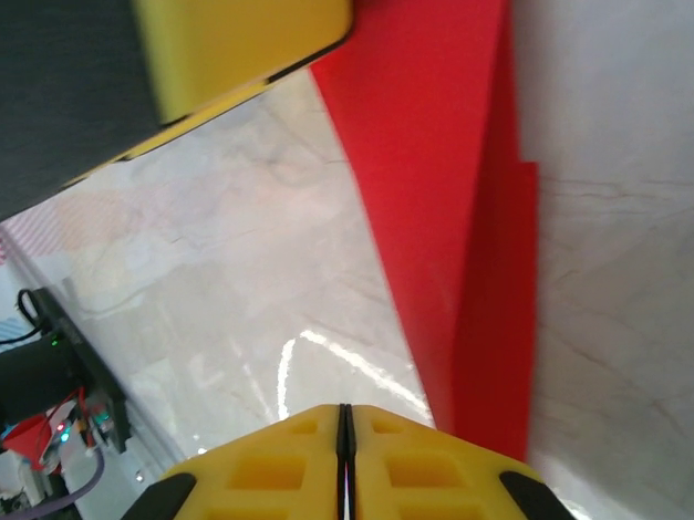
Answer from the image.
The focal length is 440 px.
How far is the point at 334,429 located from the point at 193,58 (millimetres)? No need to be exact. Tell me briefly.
Just about 63 mm.
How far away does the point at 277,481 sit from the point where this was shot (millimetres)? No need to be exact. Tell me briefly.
70 mm or so.
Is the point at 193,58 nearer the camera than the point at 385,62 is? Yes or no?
Yes
